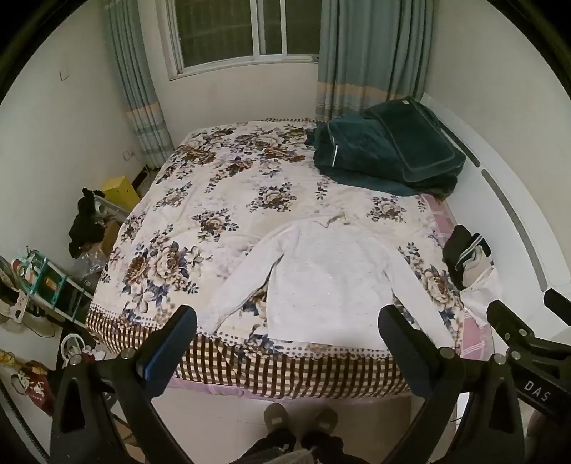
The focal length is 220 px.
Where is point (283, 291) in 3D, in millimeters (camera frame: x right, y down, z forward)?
(-16, 183, 776)

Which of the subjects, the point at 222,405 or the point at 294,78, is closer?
the point at 222,405

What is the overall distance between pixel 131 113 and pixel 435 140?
9.303 feet

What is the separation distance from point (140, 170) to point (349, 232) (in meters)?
2.600

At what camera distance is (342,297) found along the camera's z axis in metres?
0.772

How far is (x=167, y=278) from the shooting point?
2.614 ft

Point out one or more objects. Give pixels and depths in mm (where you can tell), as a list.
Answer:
- window (246, 28)
- folded dark green blanket (385, 150): 1044 mm

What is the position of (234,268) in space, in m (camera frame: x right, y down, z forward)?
(-0.208, 0.109, 0.834)

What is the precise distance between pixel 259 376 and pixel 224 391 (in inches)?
6.55

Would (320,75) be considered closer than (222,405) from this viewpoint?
No

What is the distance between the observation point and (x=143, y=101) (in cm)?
157.3

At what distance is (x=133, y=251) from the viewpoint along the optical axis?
34.80 inches

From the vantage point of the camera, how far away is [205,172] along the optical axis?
1216 mm

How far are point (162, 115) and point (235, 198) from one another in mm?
1830

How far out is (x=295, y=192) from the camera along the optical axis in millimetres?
1092

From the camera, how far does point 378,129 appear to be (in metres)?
1.130

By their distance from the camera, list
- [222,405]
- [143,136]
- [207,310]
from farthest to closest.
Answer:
[143,136] → [222,405] → [207,310]

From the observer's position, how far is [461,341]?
61.5cm
